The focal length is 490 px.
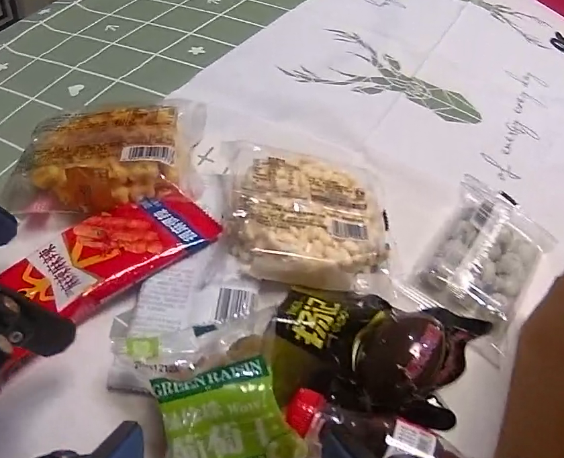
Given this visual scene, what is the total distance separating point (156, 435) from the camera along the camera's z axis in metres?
0.196

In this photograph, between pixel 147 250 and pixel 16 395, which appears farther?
pixel 147 250

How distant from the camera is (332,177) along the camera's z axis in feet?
0.902

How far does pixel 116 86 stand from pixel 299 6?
0.703 ft

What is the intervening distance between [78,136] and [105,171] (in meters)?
0.040

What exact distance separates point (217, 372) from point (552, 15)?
2.207 feet

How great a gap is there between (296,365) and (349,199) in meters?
0.101

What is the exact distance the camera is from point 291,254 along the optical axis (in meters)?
0.235

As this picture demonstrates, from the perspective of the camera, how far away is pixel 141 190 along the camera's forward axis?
261 millimetres

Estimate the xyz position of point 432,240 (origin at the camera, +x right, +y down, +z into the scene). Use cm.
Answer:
(8.6, 0.5, 28.3)

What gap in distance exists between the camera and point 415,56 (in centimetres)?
42.4

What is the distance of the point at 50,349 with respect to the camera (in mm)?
171

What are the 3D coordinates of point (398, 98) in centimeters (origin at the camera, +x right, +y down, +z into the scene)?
(9.0, -10.2, 37.5)

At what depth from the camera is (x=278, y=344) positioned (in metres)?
0.199

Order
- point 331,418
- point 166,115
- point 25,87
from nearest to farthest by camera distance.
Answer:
1. point 331,418
2. point 166,115
3. point 25,87

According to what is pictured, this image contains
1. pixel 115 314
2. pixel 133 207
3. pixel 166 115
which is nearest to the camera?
pixel 115 314

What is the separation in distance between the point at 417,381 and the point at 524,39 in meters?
0.468

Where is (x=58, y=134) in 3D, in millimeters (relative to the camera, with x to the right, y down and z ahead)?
(-130, -60, 277)

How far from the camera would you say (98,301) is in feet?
0.729

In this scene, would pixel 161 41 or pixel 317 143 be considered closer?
pixel 317 143

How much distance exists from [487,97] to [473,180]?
11.8cm

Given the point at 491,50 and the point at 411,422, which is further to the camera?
the point at 491,50

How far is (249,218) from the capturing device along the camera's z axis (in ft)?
0.797
